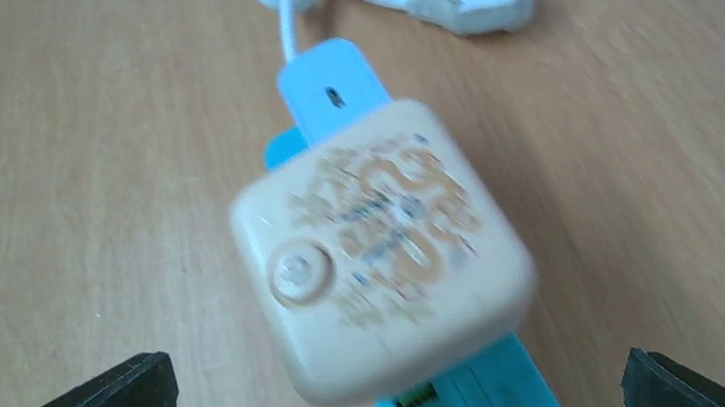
What lateral and vertical jog brings the TCP onto the line toward the plug at <492, 0> in cm? -> 4.0cm right and 6.1cm up.
How far must the end effector move forward until its tips are level with the plug at <492, 0> in cm? -> That'd be 15.4cm.
